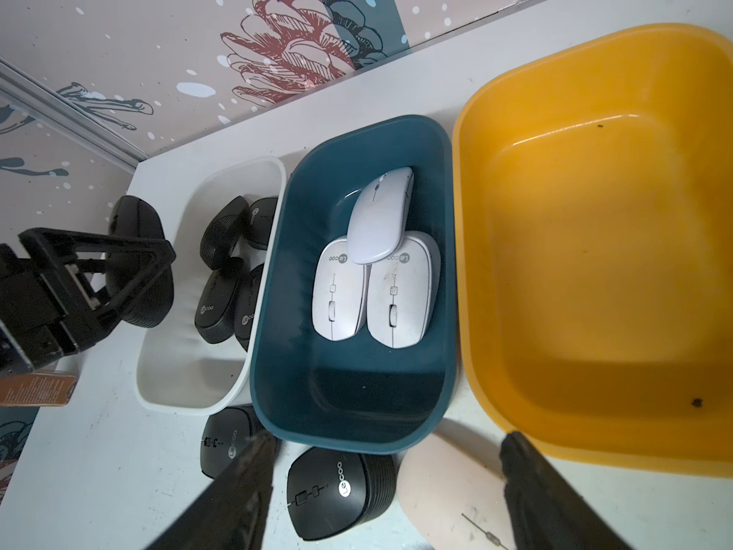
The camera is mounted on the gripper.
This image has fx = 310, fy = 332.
Which is closer to the gripper's jaws: the pink mouse located at column 455, row 494, or the black mouse located at column 331, row 494?
=> The pink mouse
Tell the distance of the fingers tips to the yellow bin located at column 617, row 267.
=> 8.4 inches
